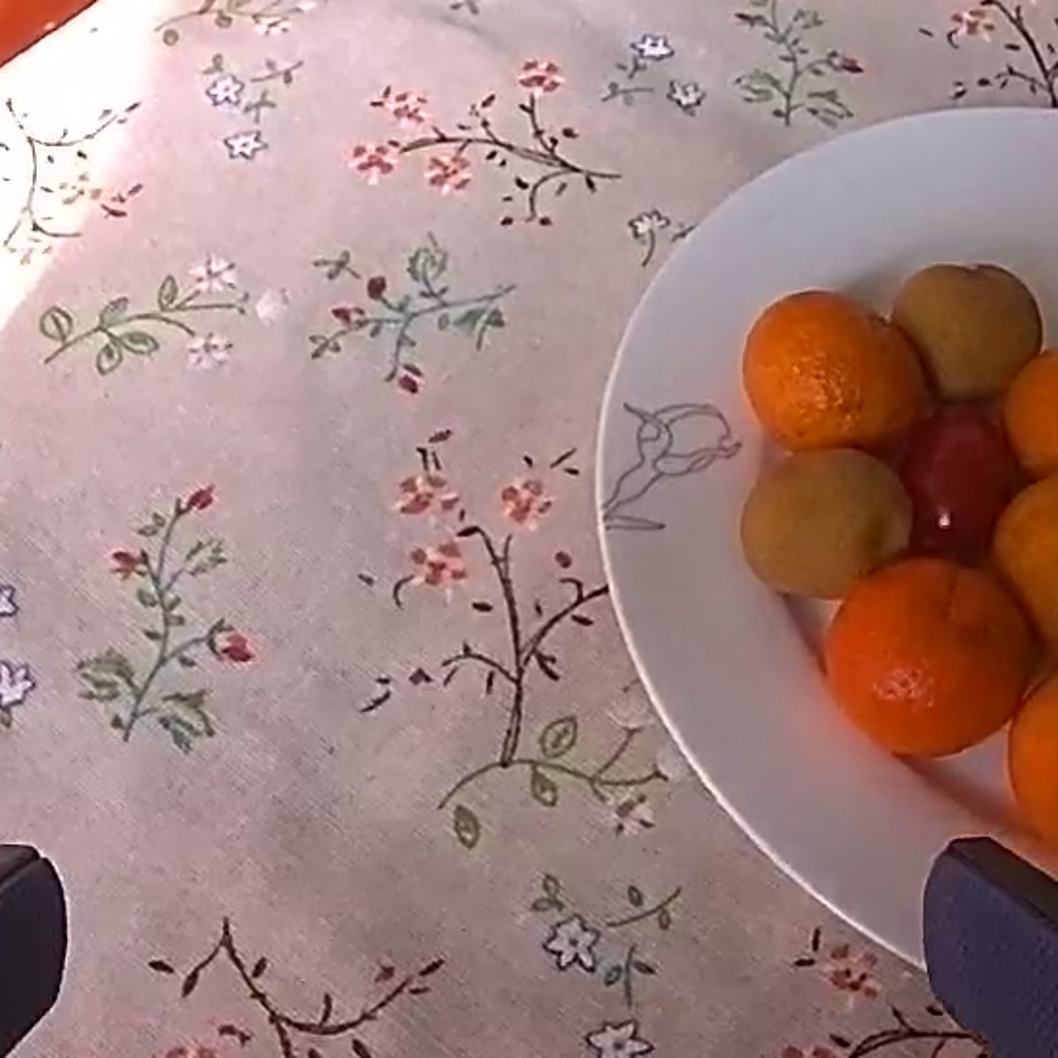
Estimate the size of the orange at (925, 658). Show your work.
Physical span ≈ 3.1 cm
Endpoints: (882, 745), (971, 568)
Apparent span = √((971 − 882)² + (745 − 568)²) = 198 px
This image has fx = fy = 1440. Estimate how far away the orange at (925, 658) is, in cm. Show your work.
Depth = focal length × physical span ÷ apparent span = 1440 × 3.1 ÷ 198 = 22.5 cm
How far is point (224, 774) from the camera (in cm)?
23.9
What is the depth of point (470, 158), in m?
0.320
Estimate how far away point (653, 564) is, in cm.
24.3
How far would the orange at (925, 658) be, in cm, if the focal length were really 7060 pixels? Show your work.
Depth = focal length × physical span ÷ apparent span = 7060 × 3.1 ÷ 198 = 110.5 cm
